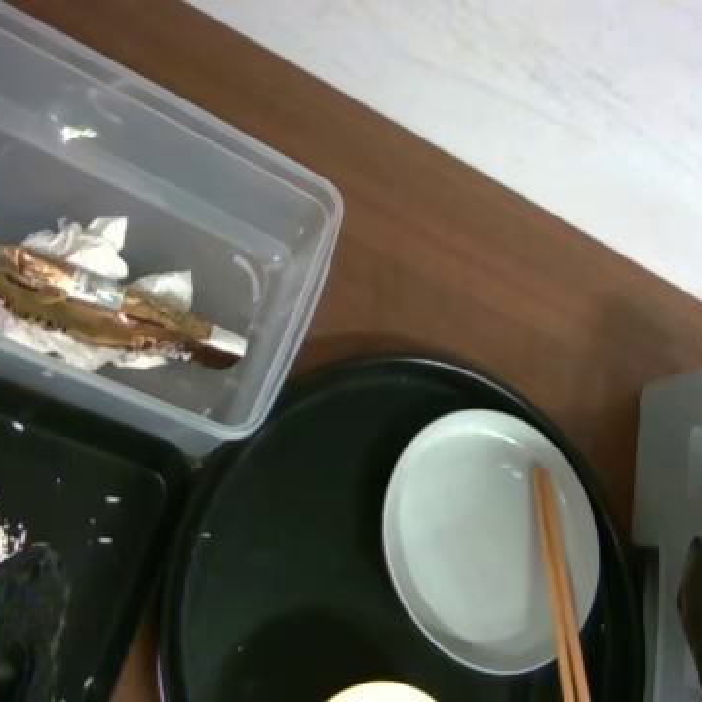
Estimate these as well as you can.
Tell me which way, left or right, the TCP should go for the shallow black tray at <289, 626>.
left
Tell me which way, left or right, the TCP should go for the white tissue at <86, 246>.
left
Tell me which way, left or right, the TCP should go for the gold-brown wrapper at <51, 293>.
left
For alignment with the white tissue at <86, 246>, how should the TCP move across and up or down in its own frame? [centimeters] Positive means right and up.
[-17.9, -3.8]
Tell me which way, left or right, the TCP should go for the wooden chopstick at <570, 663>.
right
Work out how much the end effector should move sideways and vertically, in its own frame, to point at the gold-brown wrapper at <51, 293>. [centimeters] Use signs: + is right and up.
[-19.0, -5.7]
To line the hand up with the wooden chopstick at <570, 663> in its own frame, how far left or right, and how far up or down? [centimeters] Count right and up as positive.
[13.5, -32.3]
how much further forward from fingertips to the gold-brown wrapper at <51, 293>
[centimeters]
27.1
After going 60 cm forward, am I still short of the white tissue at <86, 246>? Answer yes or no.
No
